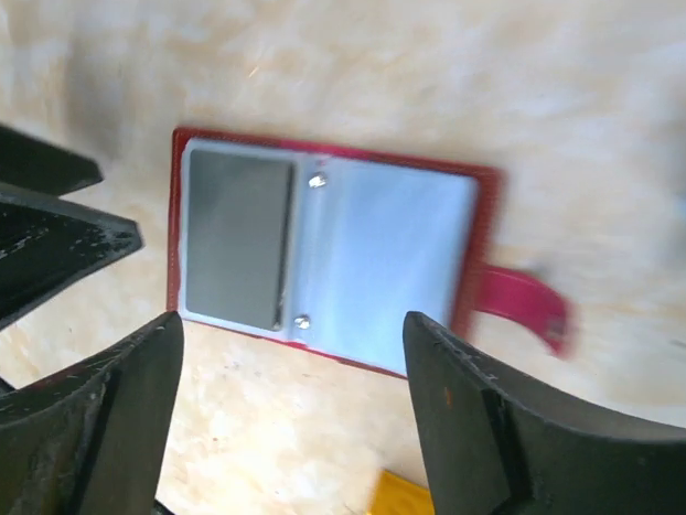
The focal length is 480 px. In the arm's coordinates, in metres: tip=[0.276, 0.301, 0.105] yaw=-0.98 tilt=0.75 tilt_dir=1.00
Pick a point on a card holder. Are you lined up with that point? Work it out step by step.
Card holder: pixel (330, 236)
Spot straight below the gripper: (353, 268)
Error right in the image ≈ -0.012 m
Error up in the image ≈ 0.014 m
Image right, in the arm's axes = (cos(yaw), sin(yaw)) = (cos(-0.98), sin(-0.98)) = (0.557, -0.830)
Image up, in the arm's axes = (-sin(yaw), cos(yaw)) = (0.830, 0.557)
Move = error right × image right + error up × image up = -0.012 × (0.557, -0.830) + 0.014 × (0.830, 0.557) = (0.005, 0.018) m
New position = tip + move = (0.276, 0.301) + (0.005, 0.018) = (0.281, 0.319) m
Length of the move = √(0.005² + 0.018²) = 0.019 m
Lined up (within 0.02 m)? 0.019 < 0.02, so yes
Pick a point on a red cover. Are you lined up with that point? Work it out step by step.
Red cover: pixel (499, 291)
Spot straight below the gripper: (353, 268)
Error right in the image ≈ 0.063 m
Error up in the image ≈ -0.006 m
Image right, in the arm's axes = (cos(yaw), sin(yaw)) = (cos(-0.98), sin(-0.98)) = (0.557, -0.830)
Image up, in the arm's axes = (-sin(yaw), cos(yaw)) = (0.830, 0.557)
Move = error right × image right + error up × image up = 0.063 × (0.557, -0.830) + (-0.006) × (0.830, 0.557) = (0.030, -0.056) m
New position = tip + move = (0.276, 0.301) + (0.030, -0.056) = (0.306, 0.245) m
Length of the move = √(0.030² + (-0.056)²) = 0.064 m
Lined up (within 0.02 m)? 0.064 ≥ 0.02, so no
